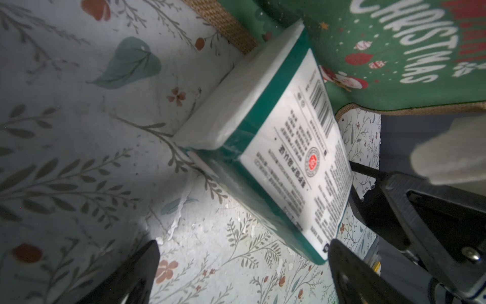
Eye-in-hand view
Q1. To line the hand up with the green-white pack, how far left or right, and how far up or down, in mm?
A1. The offset is 7 mm right and 61 mm up.

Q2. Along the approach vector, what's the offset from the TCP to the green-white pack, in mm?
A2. Still 5 mm.

